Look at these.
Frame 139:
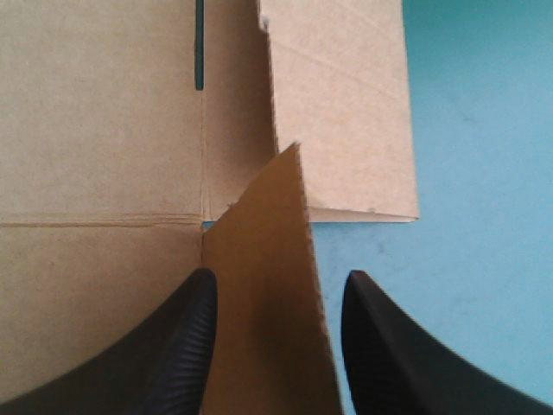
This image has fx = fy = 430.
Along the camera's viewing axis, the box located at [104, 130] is one hundred eighty-three millimetres out.
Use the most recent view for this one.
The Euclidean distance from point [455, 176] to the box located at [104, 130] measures one hundred seventy-two millimetres.
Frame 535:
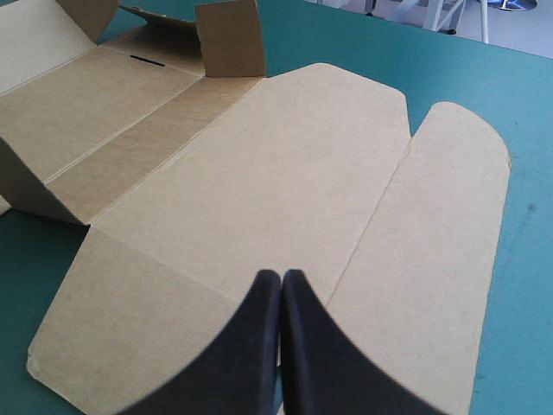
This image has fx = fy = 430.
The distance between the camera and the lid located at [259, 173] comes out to four hundred four millimetres.
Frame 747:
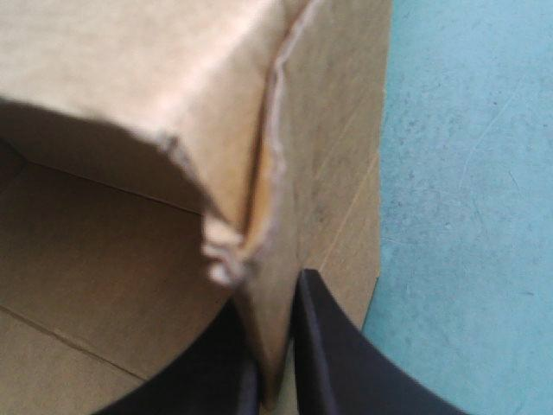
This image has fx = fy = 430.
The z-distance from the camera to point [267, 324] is eighty-six millimetres.
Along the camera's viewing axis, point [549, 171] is two hundred sixty-nine millimetres out.
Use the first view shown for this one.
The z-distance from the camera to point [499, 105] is two hundred forty millimetres.
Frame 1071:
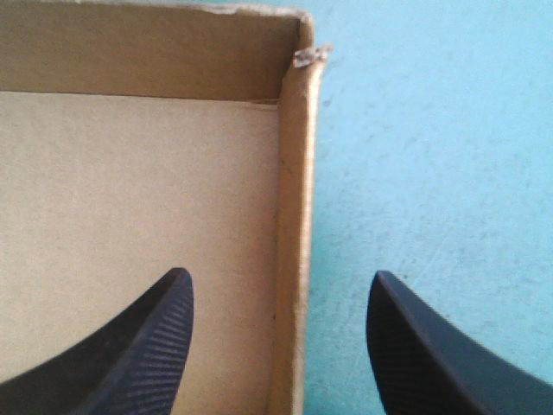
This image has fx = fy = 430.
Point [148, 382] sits eighty-six millimetres from the camera.
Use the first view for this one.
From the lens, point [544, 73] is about two hundred fifty-three millimetres away.
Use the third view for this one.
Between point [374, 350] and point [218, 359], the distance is twenty-nine millimetres.
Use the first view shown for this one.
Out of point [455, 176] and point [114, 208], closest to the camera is point [114, 208].
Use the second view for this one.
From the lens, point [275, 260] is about three hundred thirty millimetres away.
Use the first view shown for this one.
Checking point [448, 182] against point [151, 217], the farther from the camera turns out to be point [448, 182].
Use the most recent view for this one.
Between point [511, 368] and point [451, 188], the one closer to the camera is point [511, 368].
